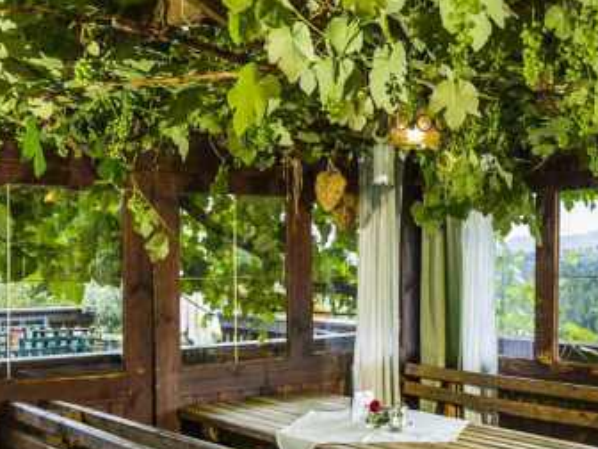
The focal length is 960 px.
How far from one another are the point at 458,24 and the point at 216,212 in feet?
12.8

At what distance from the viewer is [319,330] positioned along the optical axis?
6254 millimetres

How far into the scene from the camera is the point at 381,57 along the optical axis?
8.74 ft

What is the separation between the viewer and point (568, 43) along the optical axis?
2823 mm

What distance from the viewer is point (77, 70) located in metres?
3.51

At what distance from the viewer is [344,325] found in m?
6.30

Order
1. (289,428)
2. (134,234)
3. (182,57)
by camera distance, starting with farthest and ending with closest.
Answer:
1. (134,234)
2. (289,428)
3. (182,57)

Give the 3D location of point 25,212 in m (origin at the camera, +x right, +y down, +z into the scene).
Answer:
(-1.40, -0.06, 5.51)

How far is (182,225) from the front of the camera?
5859mm

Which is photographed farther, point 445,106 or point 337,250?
point 337,250

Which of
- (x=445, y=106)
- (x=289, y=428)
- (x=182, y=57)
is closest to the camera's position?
(x=445, y=106)

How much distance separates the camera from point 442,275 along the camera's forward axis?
6.09 metres

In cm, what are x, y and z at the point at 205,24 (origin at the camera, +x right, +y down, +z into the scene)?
(-30, -68, 345)

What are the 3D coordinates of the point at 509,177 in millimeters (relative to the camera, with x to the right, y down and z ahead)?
(1183, -270, 5316)

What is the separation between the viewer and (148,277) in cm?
569

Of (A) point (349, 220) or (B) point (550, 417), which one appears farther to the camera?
(A) point (349, 220)

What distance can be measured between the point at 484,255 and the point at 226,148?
166 centimetres

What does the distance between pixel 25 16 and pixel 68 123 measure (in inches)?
76.4

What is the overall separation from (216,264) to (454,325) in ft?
4.91

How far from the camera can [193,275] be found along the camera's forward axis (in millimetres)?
5870

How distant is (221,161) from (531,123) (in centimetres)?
188

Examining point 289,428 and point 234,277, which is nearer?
point 289,428

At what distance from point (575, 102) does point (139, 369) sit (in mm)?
3045
